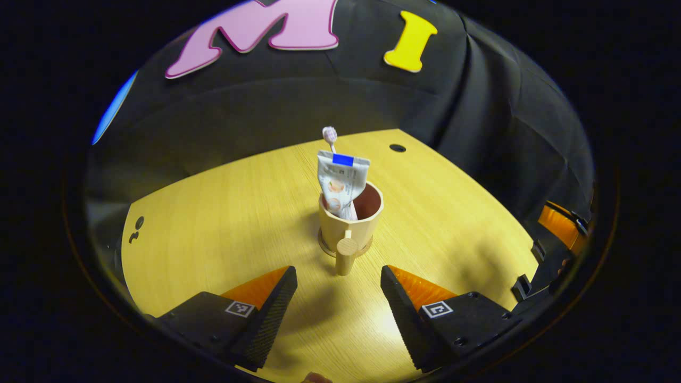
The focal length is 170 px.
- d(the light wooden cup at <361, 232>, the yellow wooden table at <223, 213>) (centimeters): 28.5
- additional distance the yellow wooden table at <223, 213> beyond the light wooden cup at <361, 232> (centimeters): 10.0
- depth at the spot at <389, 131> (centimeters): 58.7
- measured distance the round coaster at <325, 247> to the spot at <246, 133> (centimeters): 35.1
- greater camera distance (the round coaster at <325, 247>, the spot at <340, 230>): round coaster at <325, 247>
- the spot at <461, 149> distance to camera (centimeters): 54.1
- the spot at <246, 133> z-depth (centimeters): 35.0
